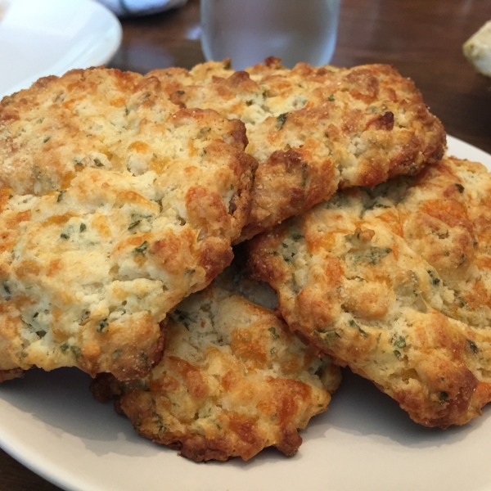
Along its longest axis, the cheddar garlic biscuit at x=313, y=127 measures 7.8 centimeters.
